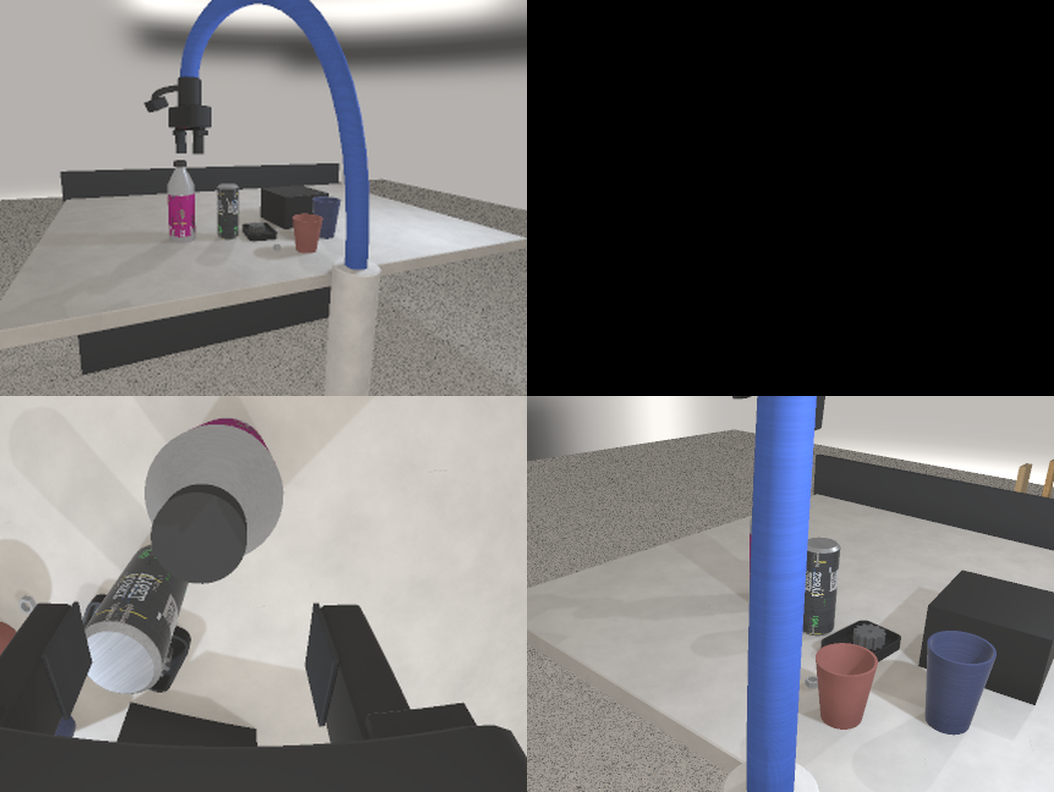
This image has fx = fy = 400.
the can at pixel (134, 625) vs pixel (33, 401) closest - The can at pixel (134, 625).
greater camera distance (the nut at pixel (25, 607), pixel (170, 533)) - The nut at pixel (25, 607).
closer to viewer the bottle at pixel (205, 514) vs pixel (33, 402) - The bottle at pixel (205, 514).
depth to pixel (518, 557) - 34.2 cm.
range offset pixel (444, 560) behind pixel (285, 428) - 5.6 cm.
